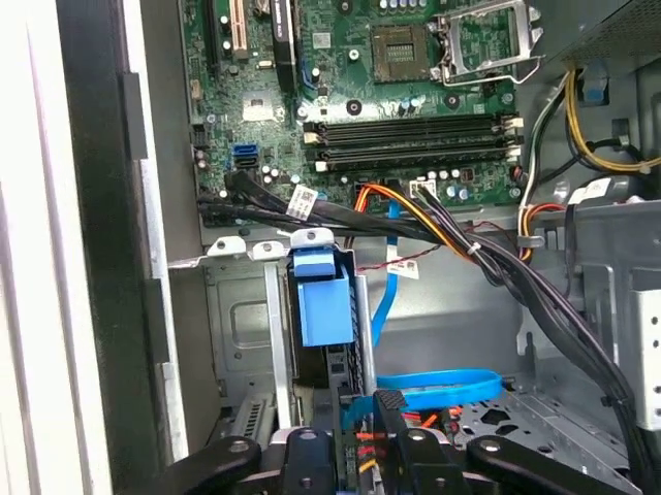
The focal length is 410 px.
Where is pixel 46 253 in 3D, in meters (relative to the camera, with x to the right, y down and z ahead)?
(-0.101, 0.000, 0.146)

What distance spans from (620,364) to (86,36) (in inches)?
11.42

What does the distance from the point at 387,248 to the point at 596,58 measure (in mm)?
200

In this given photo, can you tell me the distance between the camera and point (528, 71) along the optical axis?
296 millimetres

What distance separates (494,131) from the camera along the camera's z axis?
0.991 ft

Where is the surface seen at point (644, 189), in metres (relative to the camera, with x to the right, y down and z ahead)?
(0.244, -0.049, 0.312)

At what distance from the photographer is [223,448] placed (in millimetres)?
105

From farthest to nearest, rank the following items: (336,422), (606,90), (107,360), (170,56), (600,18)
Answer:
1. (606,90)
2. (170,56)
3. (600,18)
4. (336,422)
5. (107,360)

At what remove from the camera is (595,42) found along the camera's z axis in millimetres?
256

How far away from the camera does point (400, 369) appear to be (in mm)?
330

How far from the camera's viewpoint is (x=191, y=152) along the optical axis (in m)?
0.288

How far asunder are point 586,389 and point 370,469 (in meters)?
0.180

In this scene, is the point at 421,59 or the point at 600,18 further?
the point at 421,59

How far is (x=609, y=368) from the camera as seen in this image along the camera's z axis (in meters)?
0.205

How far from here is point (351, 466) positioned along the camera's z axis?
0.560ft

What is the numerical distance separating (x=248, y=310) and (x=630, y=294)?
241mm

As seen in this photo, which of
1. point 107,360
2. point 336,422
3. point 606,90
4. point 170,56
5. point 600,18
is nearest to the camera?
point 107,360

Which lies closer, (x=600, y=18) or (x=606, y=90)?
(x=600, y=18)

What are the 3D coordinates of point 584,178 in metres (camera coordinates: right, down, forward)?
(0.204, -0.058, 0.324)

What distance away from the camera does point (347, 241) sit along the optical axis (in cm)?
25.4

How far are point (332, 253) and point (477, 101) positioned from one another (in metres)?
0.214

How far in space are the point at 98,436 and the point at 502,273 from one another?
0.734 feet

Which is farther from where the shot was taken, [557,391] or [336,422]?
[557,391]
